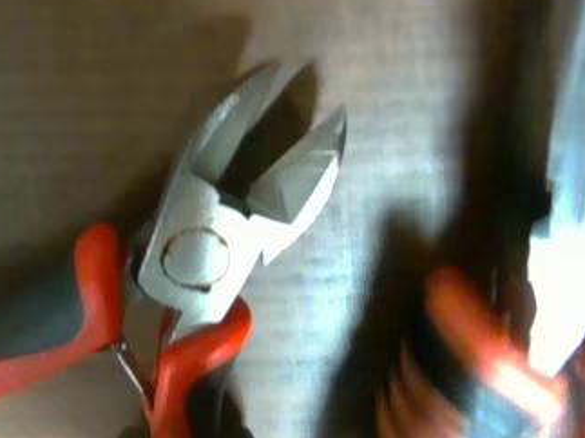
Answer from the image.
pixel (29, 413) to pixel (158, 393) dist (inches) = 1
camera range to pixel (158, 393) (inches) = 3
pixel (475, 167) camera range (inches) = 3
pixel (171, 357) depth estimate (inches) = 3
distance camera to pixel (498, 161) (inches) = 3
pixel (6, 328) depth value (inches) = 3
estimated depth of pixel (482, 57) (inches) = 3
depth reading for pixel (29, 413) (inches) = 3
